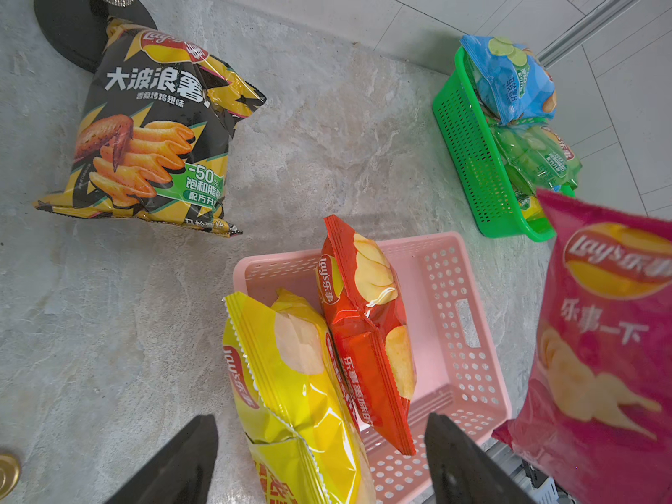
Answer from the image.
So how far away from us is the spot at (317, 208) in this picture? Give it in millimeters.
411 millimeters

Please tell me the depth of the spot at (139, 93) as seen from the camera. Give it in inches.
9.8 inches

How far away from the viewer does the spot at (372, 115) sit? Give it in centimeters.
52.4 centimeters

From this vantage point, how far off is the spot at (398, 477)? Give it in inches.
11.8 inches

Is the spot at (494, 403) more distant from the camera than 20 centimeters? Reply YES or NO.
YES

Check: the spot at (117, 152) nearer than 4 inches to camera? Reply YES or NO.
NO

